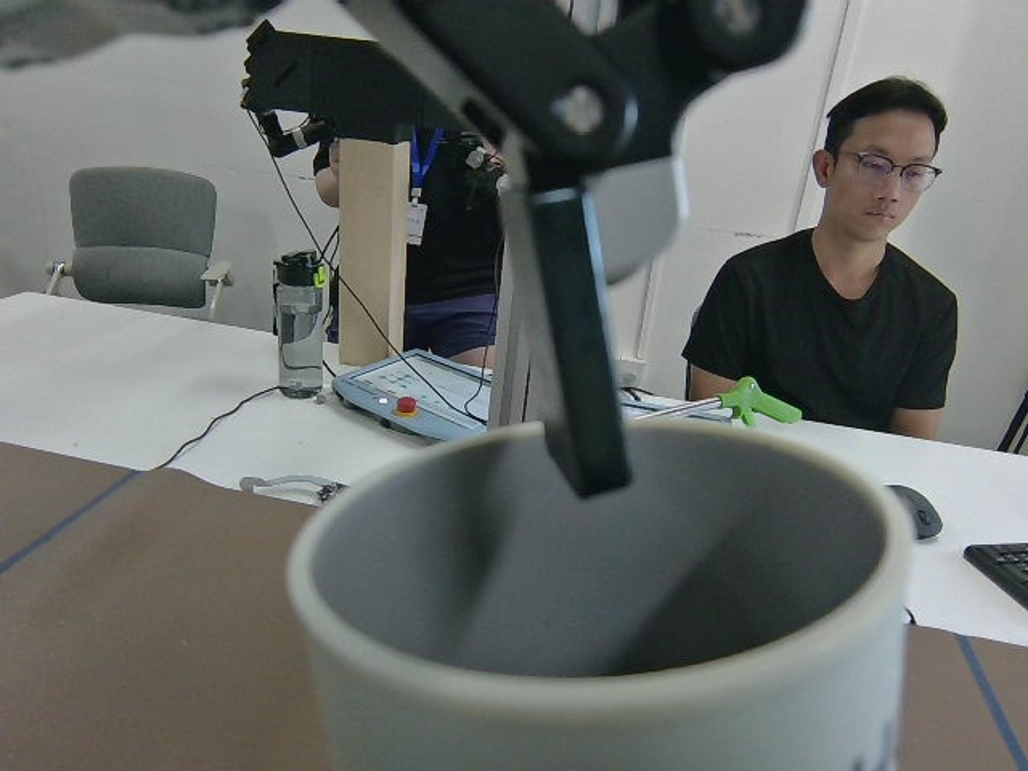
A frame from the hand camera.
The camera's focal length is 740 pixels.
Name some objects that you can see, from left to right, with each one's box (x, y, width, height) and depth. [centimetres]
- gray office chair: [47, 167, 184, 151], 233.6 cm
- clear water bottle: [275, 251, 51, 147], 113.1 cm
- wooden block: [339, 140, 71, 226], 122.9 cm
- green clamp: [718, 376, 84, 50], 115.8 cm
- black computer mouse: [887, 485, 56, 55], 97.9 cm

